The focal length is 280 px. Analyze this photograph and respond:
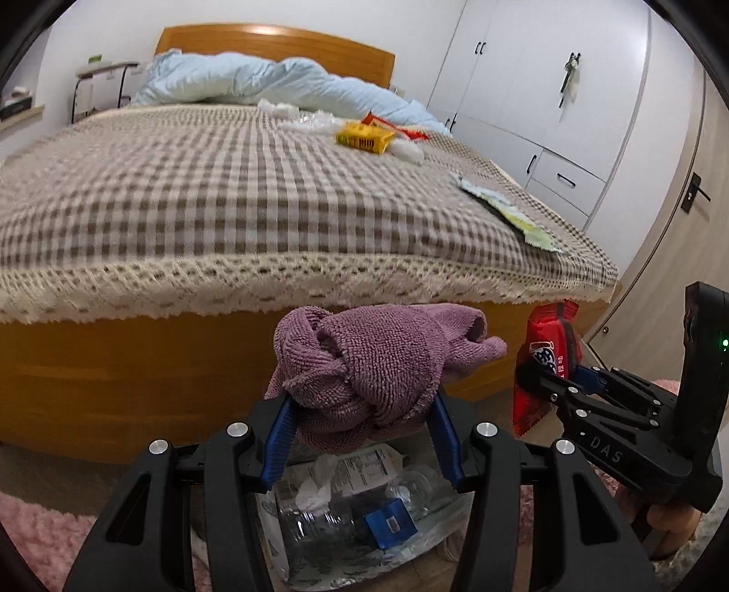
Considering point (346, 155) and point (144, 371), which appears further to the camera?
point (346, 155)

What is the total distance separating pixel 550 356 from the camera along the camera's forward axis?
0.148 m

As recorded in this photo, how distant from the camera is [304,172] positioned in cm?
18.5

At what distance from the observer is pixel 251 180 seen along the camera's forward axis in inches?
6.27

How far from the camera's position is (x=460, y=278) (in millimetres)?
218

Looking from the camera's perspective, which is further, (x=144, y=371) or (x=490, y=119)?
(x=490, y=119)

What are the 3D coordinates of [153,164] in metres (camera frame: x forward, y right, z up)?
(0.138, -0.146, 0.100)

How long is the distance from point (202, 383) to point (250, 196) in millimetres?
146

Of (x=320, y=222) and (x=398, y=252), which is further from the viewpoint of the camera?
(x=398, y=252)

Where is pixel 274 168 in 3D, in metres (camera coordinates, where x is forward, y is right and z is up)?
(0.176, -0.061, 0.098)

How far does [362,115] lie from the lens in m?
0.858

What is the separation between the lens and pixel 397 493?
0.363 meters

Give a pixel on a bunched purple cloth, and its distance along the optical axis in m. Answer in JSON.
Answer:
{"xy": [365, 364], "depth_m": 0.090}

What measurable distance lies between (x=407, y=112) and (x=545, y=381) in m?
1.110

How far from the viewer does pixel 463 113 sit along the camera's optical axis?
1.583 m

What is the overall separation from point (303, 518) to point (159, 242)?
349mm

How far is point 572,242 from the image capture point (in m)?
0.420

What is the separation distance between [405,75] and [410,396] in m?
2.496
